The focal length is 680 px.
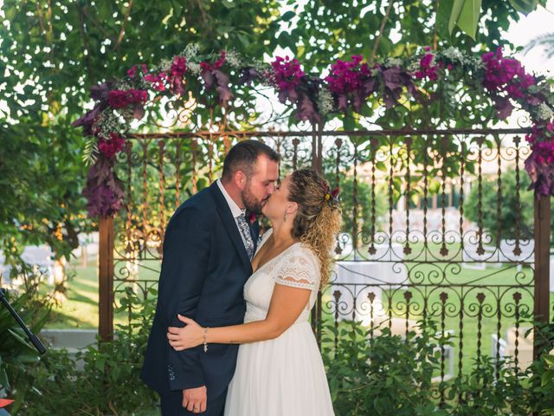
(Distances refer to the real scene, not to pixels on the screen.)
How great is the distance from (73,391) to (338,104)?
2.78 metres

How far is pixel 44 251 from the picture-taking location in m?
15.1

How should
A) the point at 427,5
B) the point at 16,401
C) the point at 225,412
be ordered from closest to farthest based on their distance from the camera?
the point at 225,412 → the point at 16,401 → the point at 427,5

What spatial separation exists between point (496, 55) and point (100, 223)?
123 inches

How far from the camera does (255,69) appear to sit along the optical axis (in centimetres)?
489

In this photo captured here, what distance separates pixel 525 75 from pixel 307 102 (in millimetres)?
1511

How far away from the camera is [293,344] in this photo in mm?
3047

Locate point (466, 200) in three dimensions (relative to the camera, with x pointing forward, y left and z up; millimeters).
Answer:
(23000, -6419, 250)

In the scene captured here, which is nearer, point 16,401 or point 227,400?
point 227,400

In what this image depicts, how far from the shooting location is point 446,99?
4938 millimetres

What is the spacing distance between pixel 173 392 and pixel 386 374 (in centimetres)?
200

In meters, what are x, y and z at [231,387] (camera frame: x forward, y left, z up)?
(3.05, 0.20, -0.81)

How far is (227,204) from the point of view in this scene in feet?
9.49

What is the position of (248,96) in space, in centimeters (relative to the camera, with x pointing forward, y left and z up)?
(520, 22, 85)

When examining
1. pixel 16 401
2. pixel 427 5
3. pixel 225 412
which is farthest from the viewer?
pixel 427 5

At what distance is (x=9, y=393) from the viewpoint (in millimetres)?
4414

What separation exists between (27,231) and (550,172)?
4.93 m

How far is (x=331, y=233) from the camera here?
306cm

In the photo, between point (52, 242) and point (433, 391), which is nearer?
point (433, 391)

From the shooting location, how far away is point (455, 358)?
9.13m

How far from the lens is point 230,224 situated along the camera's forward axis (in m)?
2.85

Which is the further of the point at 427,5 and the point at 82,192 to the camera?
the point at 427,5

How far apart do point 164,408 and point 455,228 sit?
859 inches
